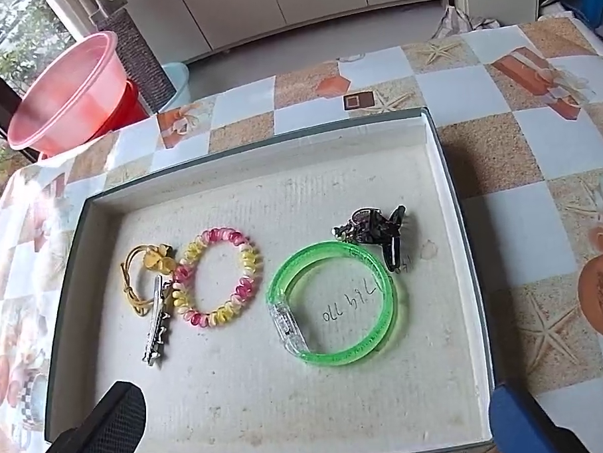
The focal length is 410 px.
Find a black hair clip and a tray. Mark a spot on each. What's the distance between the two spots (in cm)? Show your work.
Black hair clip: at (368, 227), depth ~ 23.9 cm
Tray: at (228, 396), depth ~ 24.1 cm
Offset in the image plane ~ 13.4 cm
Depth offset = 24.1 - 23.9 = 0.2 cm
Total distance = sqrt(offset in the image plane**2 + depth offset**2) = sqrt(13.4**2 + 0.2**2) = 13.4 cm
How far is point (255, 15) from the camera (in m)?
1.199
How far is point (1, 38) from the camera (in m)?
2.524
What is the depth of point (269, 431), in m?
0.226
